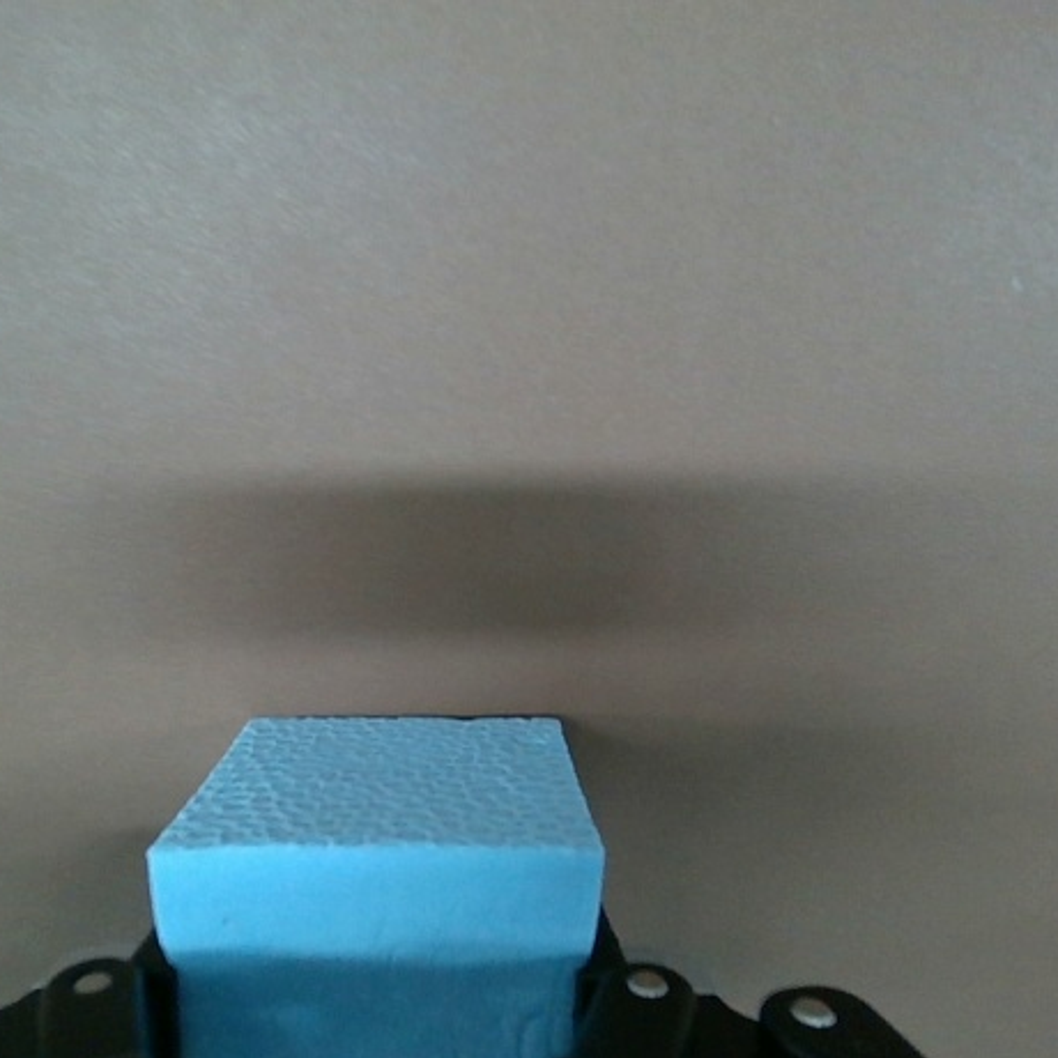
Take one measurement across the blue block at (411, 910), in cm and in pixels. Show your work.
Physical span ≈ 5.6 cm
Endpoints: (155, 910), (596, 910)
Span in the image = 596 − 155 = 441 px
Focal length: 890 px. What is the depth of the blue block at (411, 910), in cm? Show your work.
Depth = focal length × physical span ÷ span in the image = 890 × 5.6 ÷ 441 = 11.3 cm
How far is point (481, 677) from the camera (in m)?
0.172
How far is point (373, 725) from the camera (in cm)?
16.1
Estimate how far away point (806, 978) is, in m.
0.192
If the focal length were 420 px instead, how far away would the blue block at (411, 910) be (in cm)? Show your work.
Depth = focal length × physical span ÷ span in the image = 420 × 5.6 ÷ 441 = 5.3 cm
